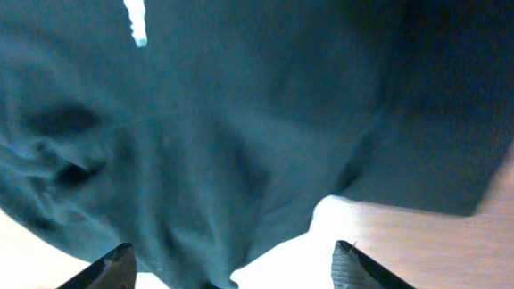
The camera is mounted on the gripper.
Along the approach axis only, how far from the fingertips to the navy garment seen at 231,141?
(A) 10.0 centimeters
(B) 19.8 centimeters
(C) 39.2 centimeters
A
